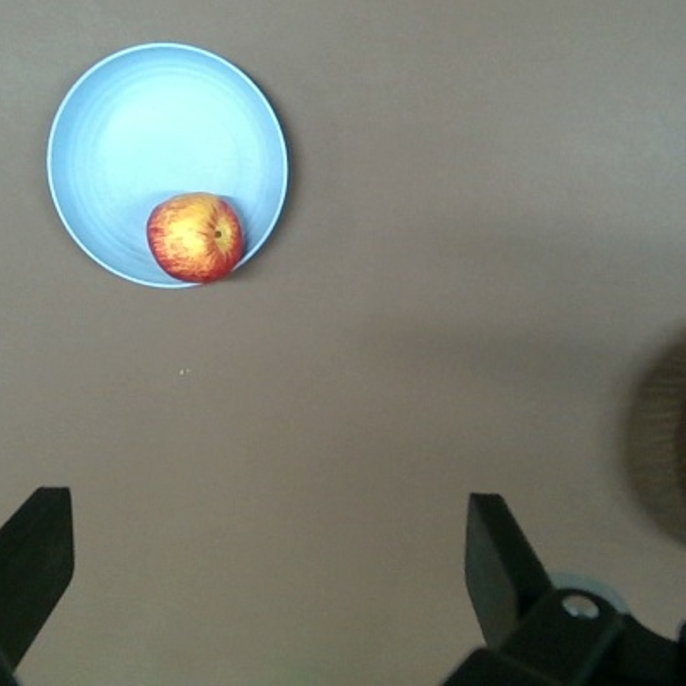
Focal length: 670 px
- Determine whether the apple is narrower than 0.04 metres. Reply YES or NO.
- NO
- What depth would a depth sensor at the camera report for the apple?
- approx. 0.524 metres
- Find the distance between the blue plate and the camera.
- approx. 0.561 metres
